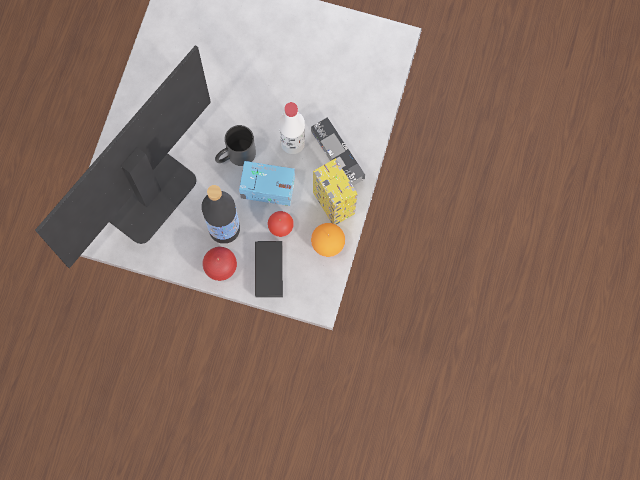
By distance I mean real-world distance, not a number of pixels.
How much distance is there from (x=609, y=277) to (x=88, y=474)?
1750 mm

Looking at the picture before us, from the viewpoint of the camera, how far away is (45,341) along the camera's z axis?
3651 millimetres

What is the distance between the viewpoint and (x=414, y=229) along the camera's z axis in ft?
12.306

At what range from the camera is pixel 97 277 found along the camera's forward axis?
3.704m

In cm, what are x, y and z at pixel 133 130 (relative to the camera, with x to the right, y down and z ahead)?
(-39.7, -23.3, 246.7)

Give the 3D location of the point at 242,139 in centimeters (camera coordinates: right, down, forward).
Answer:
(-19.0, -24.7, 284.4)

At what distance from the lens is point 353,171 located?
9.165 feet

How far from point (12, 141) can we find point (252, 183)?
4.550 ft

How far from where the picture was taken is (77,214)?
2.502 metres

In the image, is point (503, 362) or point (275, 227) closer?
point (275, 227)

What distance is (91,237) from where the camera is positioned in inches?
105.30

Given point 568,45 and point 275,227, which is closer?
point 275,227

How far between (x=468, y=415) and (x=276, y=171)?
1.240 meters

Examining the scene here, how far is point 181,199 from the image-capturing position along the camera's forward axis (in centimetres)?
279.9

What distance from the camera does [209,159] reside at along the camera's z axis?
9.305 feet

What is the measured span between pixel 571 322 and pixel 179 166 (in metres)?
1.491

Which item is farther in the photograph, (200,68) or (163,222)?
(163,222)
